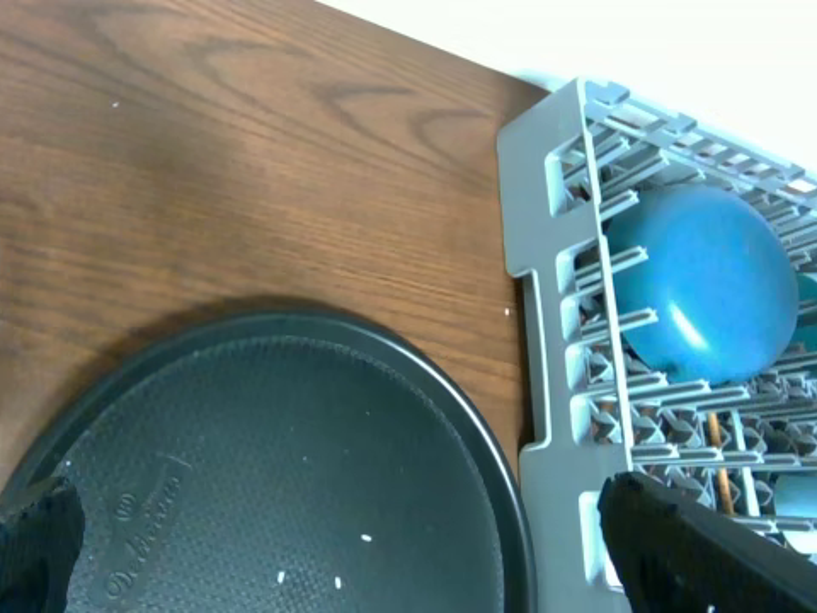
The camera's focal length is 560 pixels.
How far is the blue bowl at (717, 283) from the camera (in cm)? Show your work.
Physical size ≈ 17.5 cm
Opposite edges: (690, 186), (720, 381)
Size in pixels = √((720 - 690)² + (381 - 186)²) = 197 px
Distance = focal length × physical size / size in pixels = 560 × 17.5 / 197 = 49.7 cm
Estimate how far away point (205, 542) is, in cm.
33.3
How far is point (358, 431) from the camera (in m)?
0.397
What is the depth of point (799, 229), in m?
0.684
